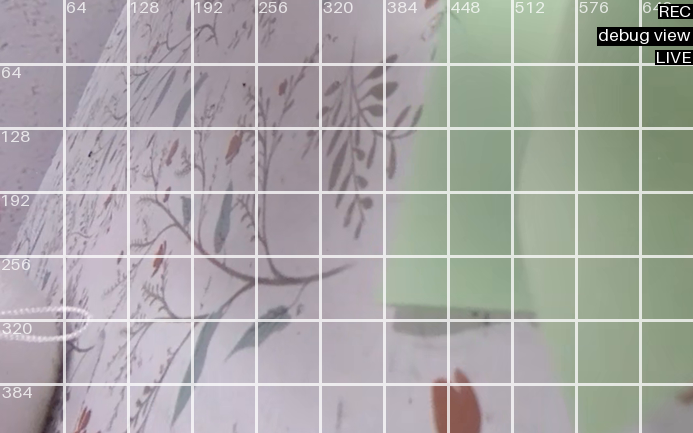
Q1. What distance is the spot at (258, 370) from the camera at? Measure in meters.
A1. 0.138 metres

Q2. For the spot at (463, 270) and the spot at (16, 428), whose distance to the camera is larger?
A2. the spot at (16, 428)

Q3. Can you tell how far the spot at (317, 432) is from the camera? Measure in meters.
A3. 0.110 metres

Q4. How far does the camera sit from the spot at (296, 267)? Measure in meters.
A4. 0.137 metres

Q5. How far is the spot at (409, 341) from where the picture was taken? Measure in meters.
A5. 0.094 metres

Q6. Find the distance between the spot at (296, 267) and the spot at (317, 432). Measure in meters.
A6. 0.037 metres

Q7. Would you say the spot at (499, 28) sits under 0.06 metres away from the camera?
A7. no

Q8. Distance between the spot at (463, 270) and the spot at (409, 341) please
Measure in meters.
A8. 0.016 metres

